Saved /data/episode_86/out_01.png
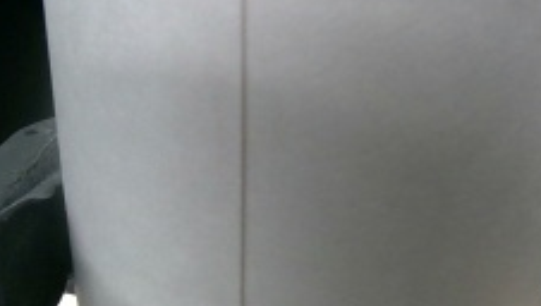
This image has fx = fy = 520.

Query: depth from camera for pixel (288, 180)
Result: 5.3 cm
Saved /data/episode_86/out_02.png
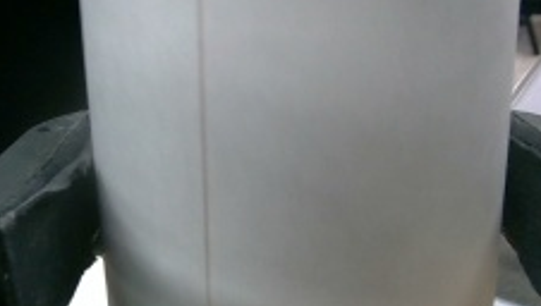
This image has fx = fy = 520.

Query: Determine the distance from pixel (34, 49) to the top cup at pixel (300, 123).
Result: 119.2 cm
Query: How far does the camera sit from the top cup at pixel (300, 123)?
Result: 5.5 cm
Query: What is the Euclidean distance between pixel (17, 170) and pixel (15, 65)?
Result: 113.7 cm
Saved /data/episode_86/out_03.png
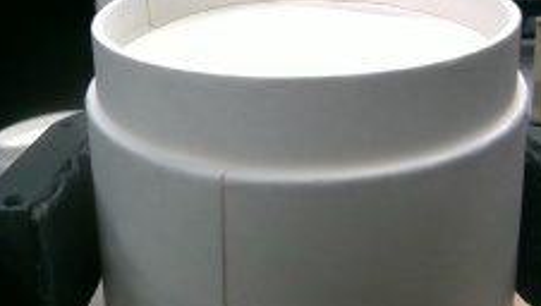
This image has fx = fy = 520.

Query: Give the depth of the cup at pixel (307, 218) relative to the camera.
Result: 5.6 cm
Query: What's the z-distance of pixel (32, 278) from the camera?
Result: 6.8 cm
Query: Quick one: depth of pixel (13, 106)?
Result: 122.2 cm
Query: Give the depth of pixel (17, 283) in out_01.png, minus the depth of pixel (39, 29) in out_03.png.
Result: -117.3 cm
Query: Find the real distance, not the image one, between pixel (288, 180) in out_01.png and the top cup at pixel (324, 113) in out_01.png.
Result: 0.8 cm
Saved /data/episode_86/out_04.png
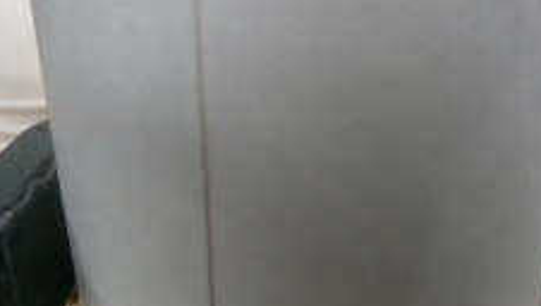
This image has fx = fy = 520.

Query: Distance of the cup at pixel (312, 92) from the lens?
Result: 4.7 cm
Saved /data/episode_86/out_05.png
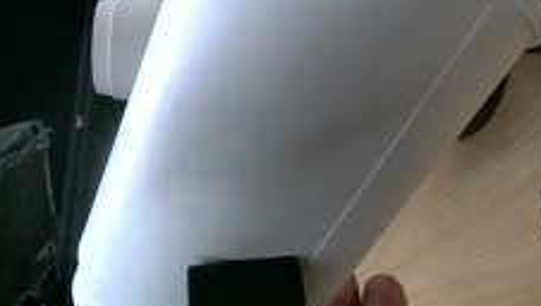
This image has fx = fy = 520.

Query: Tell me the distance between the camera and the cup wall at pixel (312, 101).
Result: 9.5 cm
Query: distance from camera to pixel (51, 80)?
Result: 125.8 cm
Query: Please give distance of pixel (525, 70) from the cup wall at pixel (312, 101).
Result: 25.8 cm
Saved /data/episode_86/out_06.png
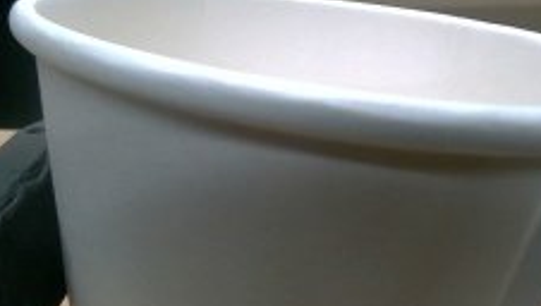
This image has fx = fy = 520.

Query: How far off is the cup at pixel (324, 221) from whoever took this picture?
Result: 4.8 cm
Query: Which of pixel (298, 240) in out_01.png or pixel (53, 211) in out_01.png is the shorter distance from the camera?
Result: pixel (298, 240) in out_01.png
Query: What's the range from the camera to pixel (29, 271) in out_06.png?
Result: 7.0 cm
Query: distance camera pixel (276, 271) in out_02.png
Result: 6.2 cm
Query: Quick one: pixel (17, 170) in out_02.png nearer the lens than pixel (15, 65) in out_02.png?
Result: yep
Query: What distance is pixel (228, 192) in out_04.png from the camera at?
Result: 5.2 cm
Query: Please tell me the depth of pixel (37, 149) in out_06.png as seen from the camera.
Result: 7.7 cm
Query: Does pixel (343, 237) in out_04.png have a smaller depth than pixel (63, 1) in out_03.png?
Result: yep
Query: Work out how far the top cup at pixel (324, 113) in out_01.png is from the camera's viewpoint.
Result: 5.0 cm
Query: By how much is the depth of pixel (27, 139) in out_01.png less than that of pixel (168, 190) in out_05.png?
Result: 2.3 cm
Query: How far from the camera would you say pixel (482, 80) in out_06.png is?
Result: 9.3 cm
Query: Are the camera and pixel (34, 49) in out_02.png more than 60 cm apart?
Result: yep
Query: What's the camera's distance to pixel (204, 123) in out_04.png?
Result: 4.9 cm
